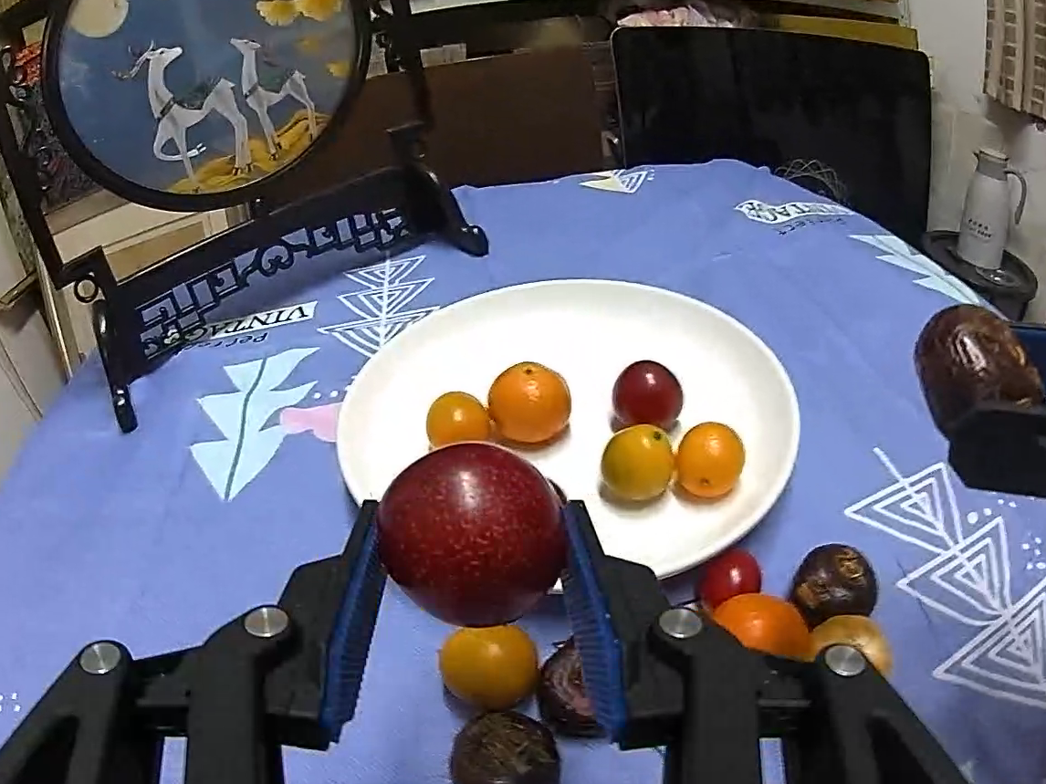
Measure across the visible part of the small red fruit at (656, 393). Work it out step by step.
Real span ~ 3.8 cm
Opposite edges: (612, 392), (682, 395)
Span in pixels = sqrt((682 - 612)**2 + (395 - 392)**2) = 70 px
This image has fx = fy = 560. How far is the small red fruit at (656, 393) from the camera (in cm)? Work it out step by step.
Depth = focal length * real span / span in pixels = 560 * 3.8 / 70 = 30.4 cm
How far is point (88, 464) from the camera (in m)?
0.367
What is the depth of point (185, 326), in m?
0.479
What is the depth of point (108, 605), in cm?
25.6
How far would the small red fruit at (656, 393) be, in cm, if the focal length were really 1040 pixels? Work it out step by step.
Depth = focal length * real span / span in pixels = 1040 * 3.8 / 70 = 56.5 cm
